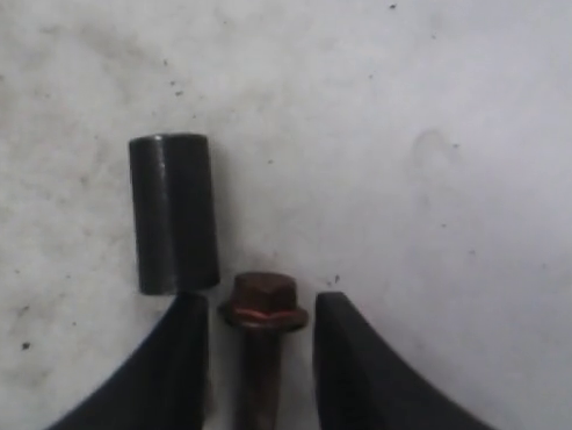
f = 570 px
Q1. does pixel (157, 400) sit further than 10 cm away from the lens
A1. no

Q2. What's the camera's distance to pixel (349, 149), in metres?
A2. 0.139 m

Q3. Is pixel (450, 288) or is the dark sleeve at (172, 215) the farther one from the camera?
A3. pixel (450, 288)

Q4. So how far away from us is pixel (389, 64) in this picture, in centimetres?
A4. 13.9 cm

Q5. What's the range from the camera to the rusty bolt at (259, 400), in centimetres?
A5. 13.2 cm

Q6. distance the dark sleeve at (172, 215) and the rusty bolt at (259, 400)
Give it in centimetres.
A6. 4.7 cm

